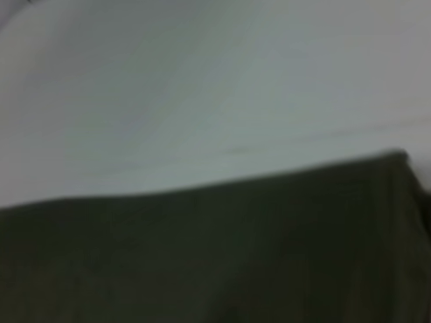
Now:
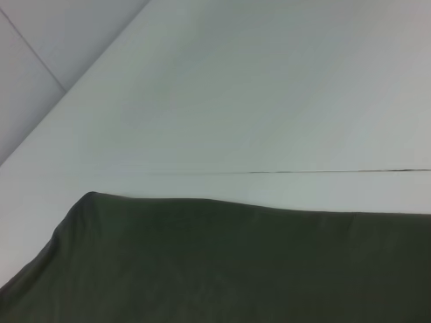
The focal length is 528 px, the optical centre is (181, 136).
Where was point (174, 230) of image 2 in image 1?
[27, 237]
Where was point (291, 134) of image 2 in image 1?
[142, 128]
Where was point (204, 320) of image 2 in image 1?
[53, 319]
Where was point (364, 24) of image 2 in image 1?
[206, 23]
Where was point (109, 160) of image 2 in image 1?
out of view
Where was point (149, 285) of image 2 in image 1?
[0, 295]
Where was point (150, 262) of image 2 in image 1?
[2, 272]
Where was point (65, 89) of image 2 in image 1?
out of view
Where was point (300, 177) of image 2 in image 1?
[149, 166]
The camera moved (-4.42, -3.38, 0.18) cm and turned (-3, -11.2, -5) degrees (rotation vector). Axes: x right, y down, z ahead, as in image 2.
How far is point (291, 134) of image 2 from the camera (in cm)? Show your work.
Same point in image 1: (142, 128)
Lens distortion: small
Corrected for the turn = (142, 128) rotated by (3, 11.2, 5) degrees = (248, 101)
Parallax in x = 248 − 291 = -43 px
Pixels from centre = 248 − 181 = 67 px
Depth = (focal length × move right − pixels from centre × move ahead) ÷ parallax = (528 × (-4.42) − 67 × 0.18) ÷ (-43) = (-2333.76 − 12.06) ÷ (-43) = -2345.82 ÷ (-43) = 54.6 cm
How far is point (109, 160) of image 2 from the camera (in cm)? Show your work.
Same point in image 1: out of view, so can't triangulate
Depth ≈ 71.9 cm
